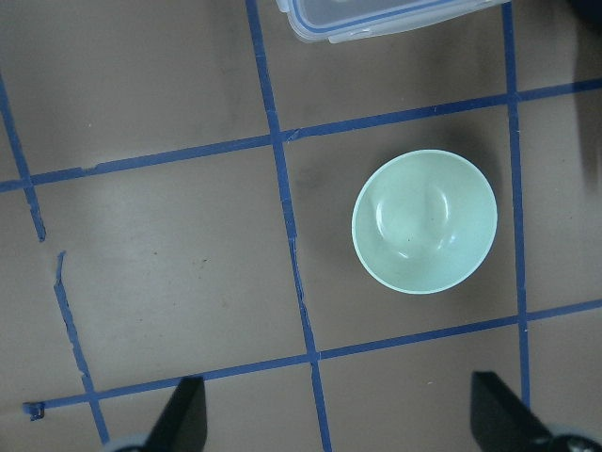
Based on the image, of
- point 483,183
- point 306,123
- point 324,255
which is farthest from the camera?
point 324,255

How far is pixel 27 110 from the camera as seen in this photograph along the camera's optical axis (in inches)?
15.88

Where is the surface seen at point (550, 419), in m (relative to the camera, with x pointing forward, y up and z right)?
(0.514, -0.229, 0.293)

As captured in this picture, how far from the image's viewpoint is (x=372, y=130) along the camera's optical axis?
0.426m

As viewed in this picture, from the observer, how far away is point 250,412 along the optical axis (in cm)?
48.8

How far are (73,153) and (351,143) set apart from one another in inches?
10.43

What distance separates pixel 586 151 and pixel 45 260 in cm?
55.7

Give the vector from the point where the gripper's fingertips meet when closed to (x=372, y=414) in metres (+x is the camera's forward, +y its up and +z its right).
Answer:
(0.338, -0.157, 0.068)

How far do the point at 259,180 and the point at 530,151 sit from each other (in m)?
0.275

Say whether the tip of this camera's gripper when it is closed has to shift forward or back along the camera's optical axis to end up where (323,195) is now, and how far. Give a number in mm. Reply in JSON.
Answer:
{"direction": "forward", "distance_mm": 278}

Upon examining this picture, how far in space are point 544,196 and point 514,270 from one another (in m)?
0.084

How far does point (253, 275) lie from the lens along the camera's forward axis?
0.452 metres

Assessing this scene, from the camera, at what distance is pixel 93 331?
0.456m

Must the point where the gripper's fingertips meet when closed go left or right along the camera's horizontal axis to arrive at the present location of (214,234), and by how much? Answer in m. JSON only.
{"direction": "left", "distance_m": 0.100}

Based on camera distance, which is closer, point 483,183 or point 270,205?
point 483,183

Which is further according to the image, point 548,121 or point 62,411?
point 62,411

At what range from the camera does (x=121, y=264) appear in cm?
44.1

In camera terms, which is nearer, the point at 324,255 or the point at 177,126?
the point at 177,126

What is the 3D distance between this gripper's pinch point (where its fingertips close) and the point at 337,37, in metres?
0.274

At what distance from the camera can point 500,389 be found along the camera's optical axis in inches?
5.12

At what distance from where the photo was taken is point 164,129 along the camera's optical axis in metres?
0.414

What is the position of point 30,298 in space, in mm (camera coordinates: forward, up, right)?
(443, -73, -277)

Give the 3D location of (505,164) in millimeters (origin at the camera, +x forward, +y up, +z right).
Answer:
(443, 62, 205)

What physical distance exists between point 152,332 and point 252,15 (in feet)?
1.080

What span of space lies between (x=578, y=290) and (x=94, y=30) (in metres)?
0.556

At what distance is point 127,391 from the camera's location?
47.3cm

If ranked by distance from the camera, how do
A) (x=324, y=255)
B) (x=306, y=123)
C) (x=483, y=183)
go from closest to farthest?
(x=483, y=183) → (x=306, y=123) → (x=324, y=255)
